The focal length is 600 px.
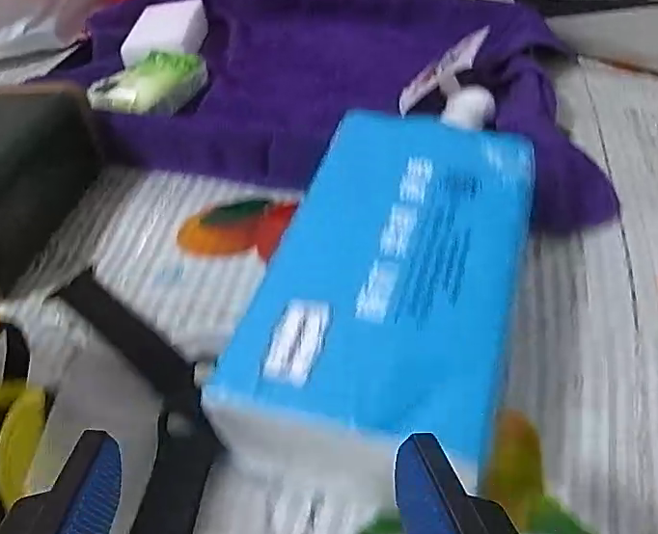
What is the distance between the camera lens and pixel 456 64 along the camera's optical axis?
1.080ft

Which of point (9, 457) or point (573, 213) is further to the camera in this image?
point (573, 213)

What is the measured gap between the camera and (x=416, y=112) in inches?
13.78

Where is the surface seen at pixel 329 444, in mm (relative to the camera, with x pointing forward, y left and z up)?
(171, -1, -53)

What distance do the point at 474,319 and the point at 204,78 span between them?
0.284m

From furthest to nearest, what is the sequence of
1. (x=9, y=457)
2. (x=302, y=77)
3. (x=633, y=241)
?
(x=302, y=77), (x=633, y=241), (x=9, y=457)

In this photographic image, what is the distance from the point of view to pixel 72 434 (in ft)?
0.641

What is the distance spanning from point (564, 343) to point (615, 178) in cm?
12.5

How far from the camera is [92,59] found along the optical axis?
1.363ft

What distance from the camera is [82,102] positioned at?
1.031 feet

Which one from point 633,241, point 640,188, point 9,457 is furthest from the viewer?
point 640,188

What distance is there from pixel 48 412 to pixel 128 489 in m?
0.042

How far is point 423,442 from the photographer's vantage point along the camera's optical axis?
0.366 feet

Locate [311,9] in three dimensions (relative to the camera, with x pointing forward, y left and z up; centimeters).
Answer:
(45.0, 1.0, 20.9)

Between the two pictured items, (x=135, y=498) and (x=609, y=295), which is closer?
(x=135, y=498)

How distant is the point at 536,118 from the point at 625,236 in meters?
0.078

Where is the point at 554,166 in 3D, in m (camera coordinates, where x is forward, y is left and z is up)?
(0.277, -0.112, 0.050)

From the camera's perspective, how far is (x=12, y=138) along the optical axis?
278 mm

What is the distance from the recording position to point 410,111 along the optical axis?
1.154 ft

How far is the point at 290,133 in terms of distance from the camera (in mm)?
296

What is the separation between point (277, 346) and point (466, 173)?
0.341 ft

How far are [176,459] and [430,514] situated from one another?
13.7cm

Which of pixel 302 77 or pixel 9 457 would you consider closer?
pixel 9 457
